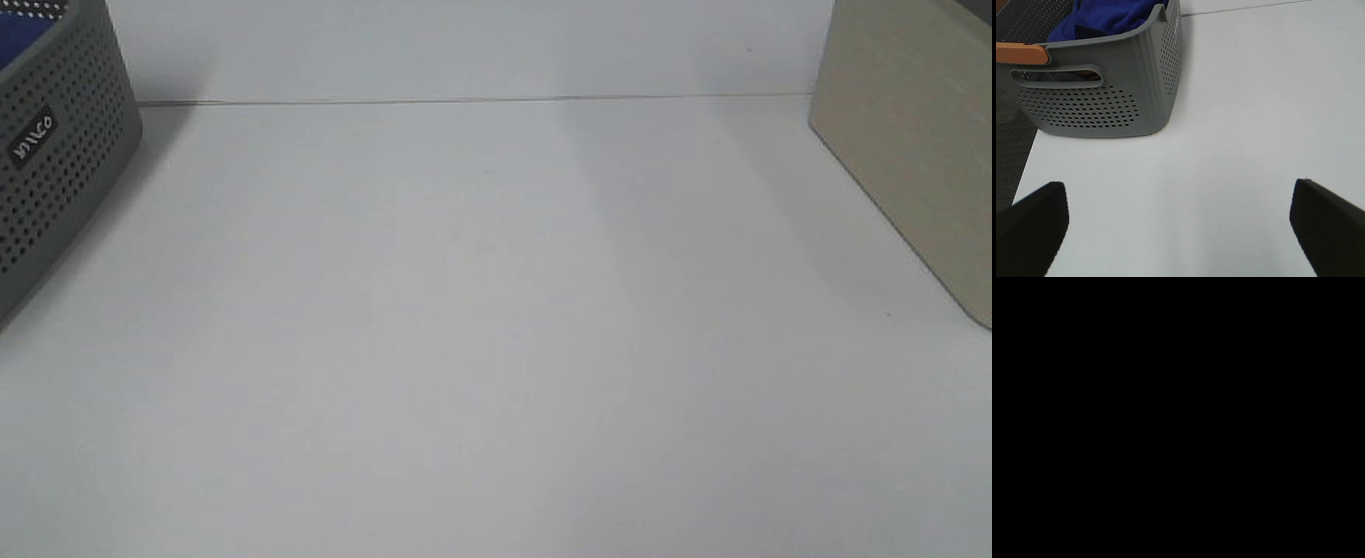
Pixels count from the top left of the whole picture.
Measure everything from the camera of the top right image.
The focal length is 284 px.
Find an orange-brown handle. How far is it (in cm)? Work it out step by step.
Position in the image: (1022, 53)
Opposite edges: (1021, 64), (1022, 43)
Apparent span = sqrt((1022 - 1021)^2 + (64 - 43)^2) = 21 px
Physical span ≈ 2.5 cm
Depth = focal length * physical span / apparent span = 284 * 2.5 / 21 = 33.8 cm
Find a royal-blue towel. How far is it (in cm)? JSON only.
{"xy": [1108, 16], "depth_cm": 55.4}
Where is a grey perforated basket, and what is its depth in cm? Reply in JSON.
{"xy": [1105, 98], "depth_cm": 38.6}
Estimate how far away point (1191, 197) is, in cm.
38.7
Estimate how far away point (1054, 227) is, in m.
0.108
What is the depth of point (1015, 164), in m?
1.301
